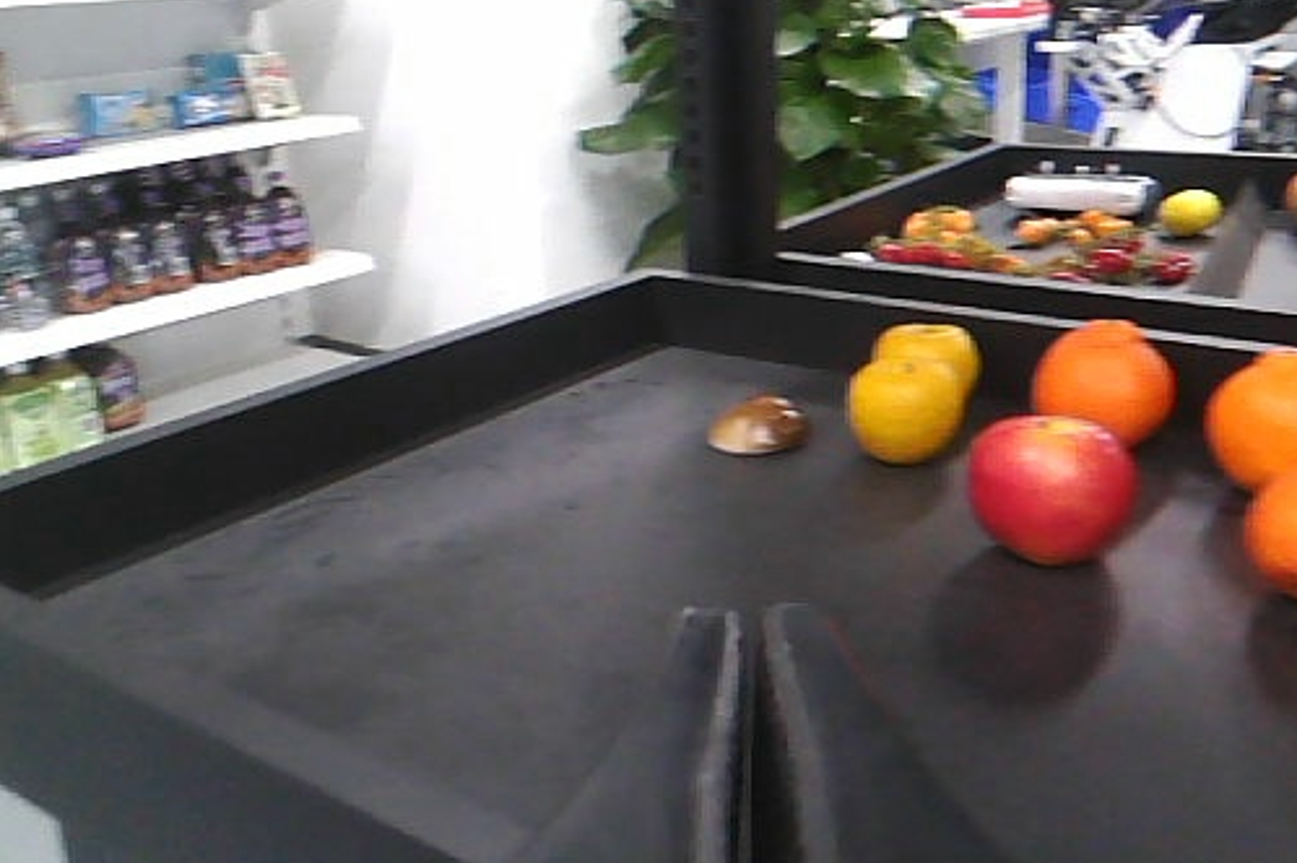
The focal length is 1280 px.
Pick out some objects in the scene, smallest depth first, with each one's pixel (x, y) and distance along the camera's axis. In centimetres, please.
1. red apple: [1051, 489], 74.3 cm
2. orange fruit: [1105, 373], 91.2 cm
3. orange fruit: [900, 412], 91.2 cm
4. orange fruit: [947, 341], 100.0 cm
5. yellow fruit: [1183, 211], 154.2 cm
6. dark bottle: [79, 263], 238.2 cm
7. dark bottle: [126, 245], 243.6 cm
8. dark bottle: [217, 253], 259.7 cm
9. dark bottle: [289, 219], 269.5 cm

